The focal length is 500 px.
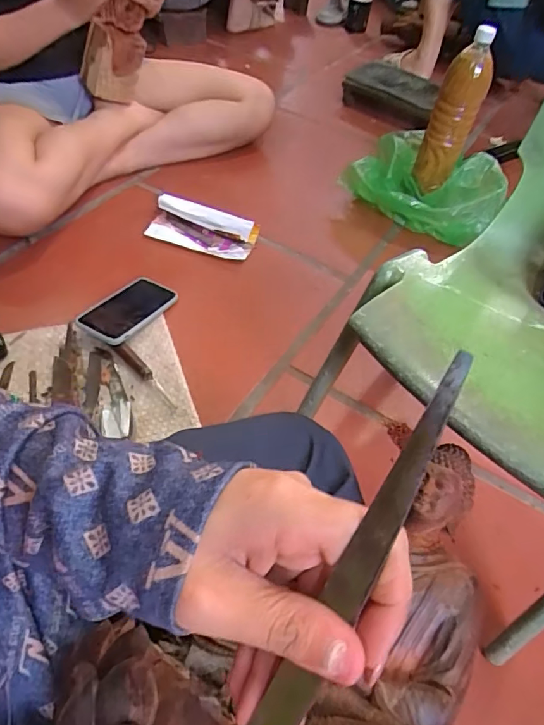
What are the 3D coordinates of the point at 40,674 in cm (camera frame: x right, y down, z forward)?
(-13.4, 18.0, 28.9)

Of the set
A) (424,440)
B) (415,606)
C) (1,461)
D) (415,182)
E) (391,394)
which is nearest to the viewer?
(424,440)

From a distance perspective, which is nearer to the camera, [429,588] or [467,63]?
[429,588]

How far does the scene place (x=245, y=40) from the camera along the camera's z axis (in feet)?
5.093

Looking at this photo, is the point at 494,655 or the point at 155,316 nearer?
the point at 494,655

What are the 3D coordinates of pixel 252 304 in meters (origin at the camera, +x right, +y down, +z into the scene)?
(-0.033, -0.098, 0.847)

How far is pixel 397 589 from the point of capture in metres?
0.158

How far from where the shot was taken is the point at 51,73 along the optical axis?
917 mm

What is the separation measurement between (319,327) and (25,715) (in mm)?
605

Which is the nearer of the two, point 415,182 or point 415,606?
point 415,606

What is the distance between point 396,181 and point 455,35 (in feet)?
2.111

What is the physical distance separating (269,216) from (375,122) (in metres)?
0.442

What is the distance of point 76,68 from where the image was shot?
0.926 meters

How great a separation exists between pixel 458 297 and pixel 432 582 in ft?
0.885

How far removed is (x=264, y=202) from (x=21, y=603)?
95.7 centimetres

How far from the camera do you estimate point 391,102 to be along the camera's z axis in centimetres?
121.7

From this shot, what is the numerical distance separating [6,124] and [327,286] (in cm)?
56.2

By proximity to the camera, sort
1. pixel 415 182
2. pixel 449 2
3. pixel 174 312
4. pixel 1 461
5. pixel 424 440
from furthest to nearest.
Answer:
1. pixel 449 2
2. pixel 415 182
3. pixel 174 312
4. pixel 1 461
5. pixel 424 440

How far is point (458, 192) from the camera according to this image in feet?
3.098

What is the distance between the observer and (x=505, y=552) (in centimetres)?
58.4

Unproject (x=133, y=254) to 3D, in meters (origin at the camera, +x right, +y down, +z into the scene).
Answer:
(-0.238, -0.186, 0.862)

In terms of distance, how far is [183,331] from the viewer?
83.6 centimetres

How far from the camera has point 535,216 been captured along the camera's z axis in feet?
1.732
